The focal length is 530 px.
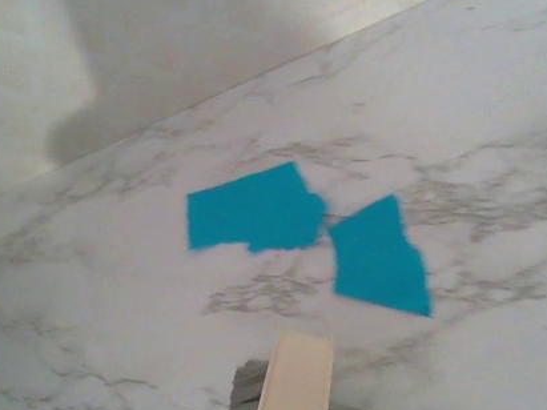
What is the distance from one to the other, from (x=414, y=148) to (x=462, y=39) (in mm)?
79

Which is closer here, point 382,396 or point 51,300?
point 382,396

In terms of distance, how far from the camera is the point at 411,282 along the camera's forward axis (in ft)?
0.815

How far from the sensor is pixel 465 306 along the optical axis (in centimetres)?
23.2

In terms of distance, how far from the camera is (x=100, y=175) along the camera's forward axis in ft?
1.308

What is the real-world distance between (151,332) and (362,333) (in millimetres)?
126

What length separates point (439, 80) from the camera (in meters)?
0.307

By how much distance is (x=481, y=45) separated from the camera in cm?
30.8

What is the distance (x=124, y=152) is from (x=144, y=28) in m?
0.100

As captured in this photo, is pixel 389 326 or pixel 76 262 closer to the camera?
pixel 389 326

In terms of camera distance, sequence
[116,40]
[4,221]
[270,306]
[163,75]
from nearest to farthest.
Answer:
[270,306], [116,40], [163,75], [4,221]

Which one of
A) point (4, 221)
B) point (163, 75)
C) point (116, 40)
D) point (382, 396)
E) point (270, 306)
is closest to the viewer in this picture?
point (382, 396)

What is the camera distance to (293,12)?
34.3 cm

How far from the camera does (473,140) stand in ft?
0.908

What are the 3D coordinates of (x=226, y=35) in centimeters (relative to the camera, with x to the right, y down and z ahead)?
(-3.1, -11.0, 35.0)

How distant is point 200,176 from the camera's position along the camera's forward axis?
0.350 metres

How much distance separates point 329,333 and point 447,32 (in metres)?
0.196

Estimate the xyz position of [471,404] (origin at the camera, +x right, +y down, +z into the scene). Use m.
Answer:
(0.081, 0.081, 0.209)

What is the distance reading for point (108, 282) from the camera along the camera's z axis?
0.335 m

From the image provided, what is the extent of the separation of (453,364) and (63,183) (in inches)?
12.75

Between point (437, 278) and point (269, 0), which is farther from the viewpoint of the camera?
point (269, 0)

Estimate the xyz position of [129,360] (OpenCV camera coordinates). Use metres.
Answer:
(-0.083, 0.090, 0.294)

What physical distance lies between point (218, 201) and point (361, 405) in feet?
0.511
